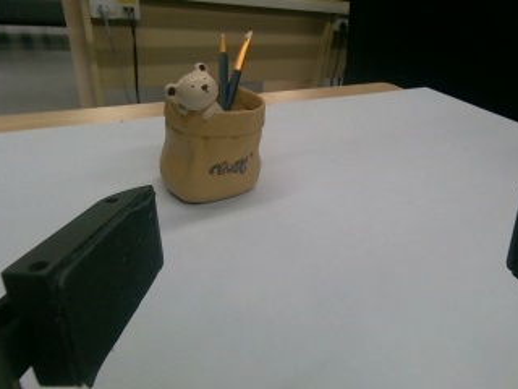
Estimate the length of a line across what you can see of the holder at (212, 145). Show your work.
True span ≈ 7.4 cm
Edges: (163, 113), (263, 120)
Span in the image = sqrt((263 - 163)^2 + (120 - 113)^2) = 100 px
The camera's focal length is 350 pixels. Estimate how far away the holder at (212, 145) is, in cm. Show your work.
Distance = focal length * true span / span in the image = 350 * 7.4 / 100 = 25.9 cm
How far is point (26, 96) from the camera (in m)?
2.139
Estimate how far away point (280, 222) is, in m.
0.279
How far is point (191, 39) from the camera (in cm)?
154.8
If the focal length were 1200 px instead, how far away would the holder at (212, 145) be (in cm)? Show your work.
Distance = focal length * true span / span in the image = 1200 * 7.4 / 100 = 88.8 cm
